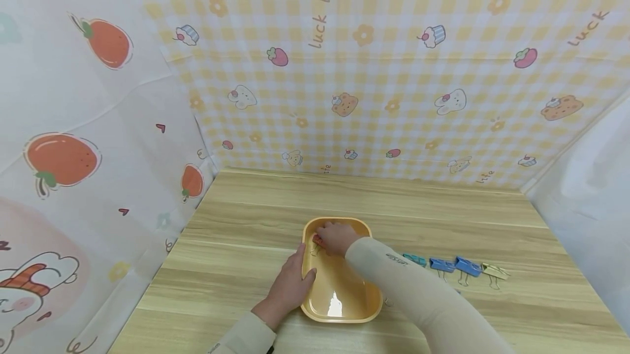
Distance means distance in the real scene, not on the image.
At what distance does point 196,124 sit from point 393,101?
0.52 m

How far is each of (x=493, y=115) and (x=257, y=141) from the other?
0.63 metres

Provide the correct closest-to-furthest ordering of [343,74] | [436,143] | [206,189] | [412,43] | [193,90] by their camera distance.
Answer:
[412,43] < [343,74] < [193,90] < [436,143] < [206,189]

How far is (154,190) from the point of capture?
0.51 meters

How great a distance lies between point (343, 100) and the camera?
22.19 inches

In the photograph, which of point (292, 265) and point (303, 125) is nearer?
point (292, 265)

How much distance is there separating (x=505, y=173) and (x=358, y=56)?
606mm

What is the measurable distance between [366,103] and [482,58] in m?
0.25

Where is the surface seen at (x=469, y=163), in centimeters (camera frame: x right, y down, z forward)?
(45.3, -4.4, 69.2)

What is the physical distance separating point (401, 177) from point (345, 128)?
0.935ft

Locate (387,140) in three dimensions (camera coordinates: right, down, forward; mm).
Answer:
(193, -112, 647)

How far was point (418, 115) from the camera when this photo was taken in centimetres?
58.1

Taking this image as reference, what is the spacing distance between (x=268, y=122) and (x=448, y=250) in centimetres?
60.3

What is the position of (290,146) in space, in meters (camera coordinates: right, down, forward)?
(-0.086, -0.100, 0.698)

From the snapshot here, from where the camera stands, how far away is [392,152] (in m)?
0.68

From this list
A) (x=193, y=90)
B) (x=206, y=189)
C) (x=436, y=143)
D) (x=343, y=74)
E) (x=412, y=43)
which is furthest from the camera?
(x=206, y=189)

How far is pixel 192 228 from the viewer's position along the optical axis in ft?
1.99

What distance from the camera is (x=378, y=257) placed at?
375 mm

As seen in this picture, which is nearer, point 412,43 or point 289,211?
point 412,43

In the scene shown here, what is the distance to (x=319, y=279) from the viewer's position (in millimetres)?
517

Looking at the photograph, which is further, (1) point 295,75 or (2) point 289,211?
(2) point 289,211

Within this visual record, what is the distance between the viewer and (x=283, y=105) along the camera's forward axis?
590mm

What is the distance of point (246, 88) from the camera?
562mm
